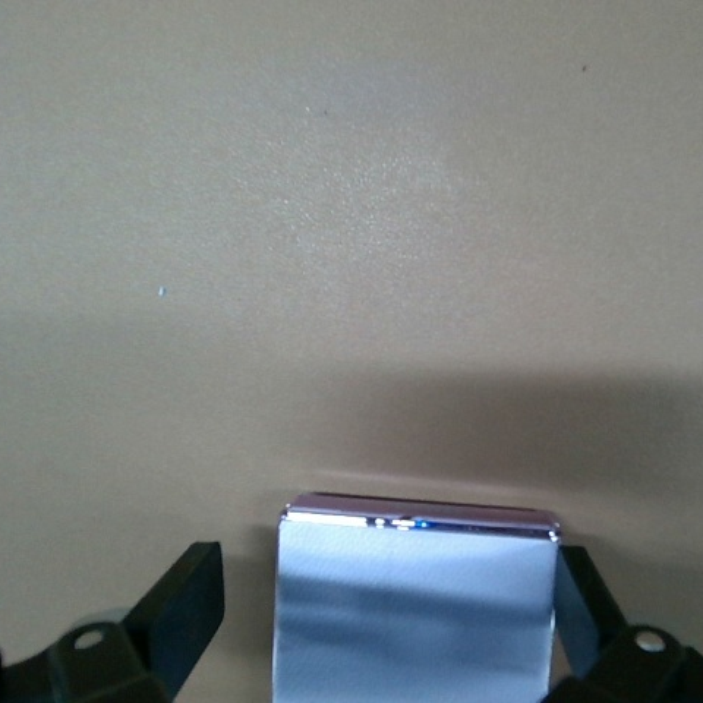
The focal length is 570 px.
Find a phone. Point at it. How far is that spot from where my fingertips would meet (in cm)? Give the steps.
Where the fingertips would meet: pixel (395, 560), depth ≈ 16.4 cm
Phone: pixel (415, 601), depth ≈ 14.8 cm
Forward = object depth - fingertip depth = 14.8 - 16.4 = -1.6 cm
Right of the fingertips ≈ 0.6 cm
Down from the fingertips ≈ 0.5 cm
Distance = √(forward² + right² + down²) = √((-1.6)² + 0.6² + 0.5²) = 1.8 cm
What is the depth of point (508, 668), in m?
0.148
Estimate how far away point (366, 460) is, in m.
0.162
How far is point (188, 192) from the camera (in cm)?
16.0
